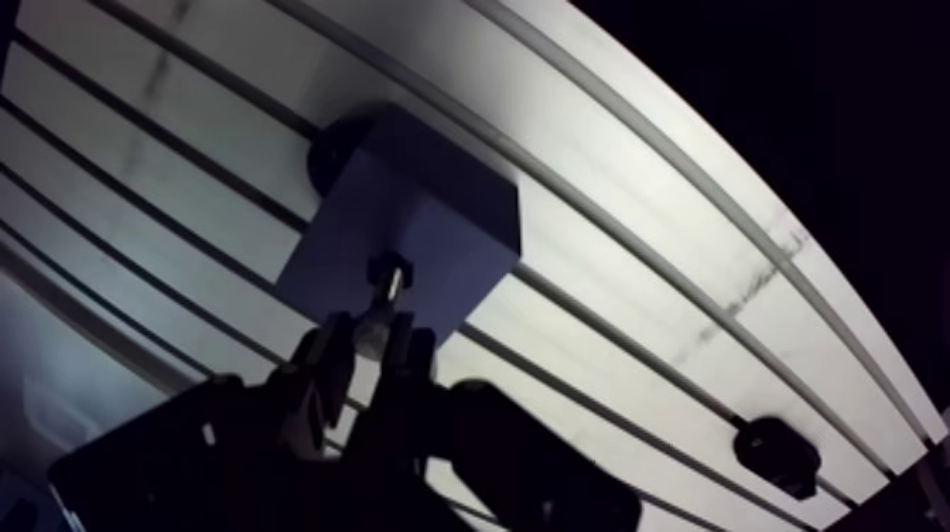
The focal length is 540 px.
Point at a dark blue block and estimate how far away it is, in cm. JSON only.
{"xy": [420, 204], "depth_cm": 19.8}
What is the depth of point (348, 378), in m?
0.166
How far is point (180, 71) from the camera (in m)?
0.240
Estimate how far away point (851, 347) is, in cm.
31.2
